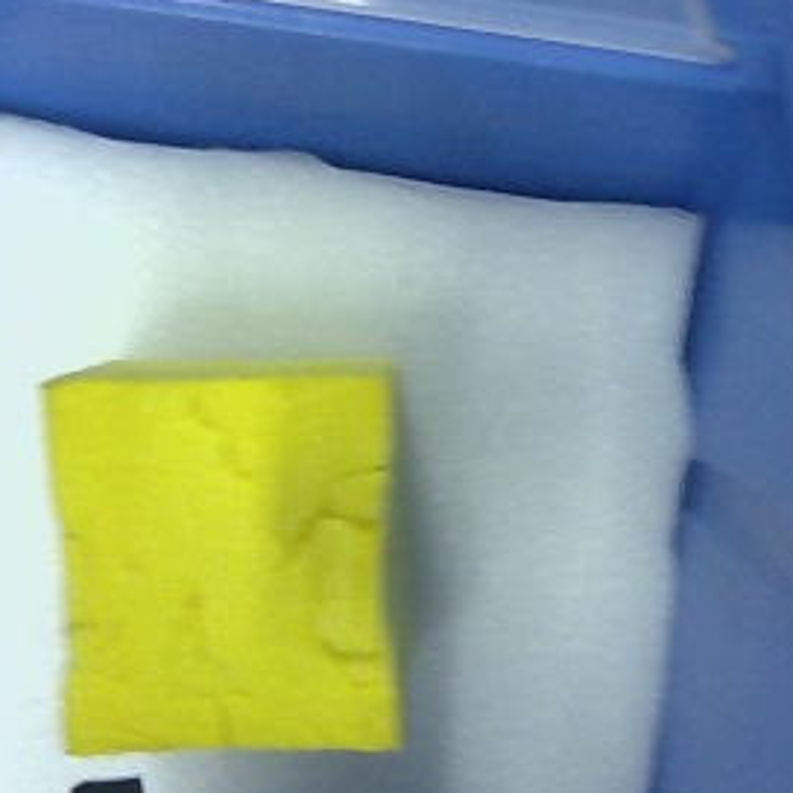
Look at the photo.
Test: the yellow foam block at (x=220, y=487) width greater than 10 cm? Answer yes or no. No
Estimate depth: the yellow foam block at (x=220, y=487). 25.0 cm
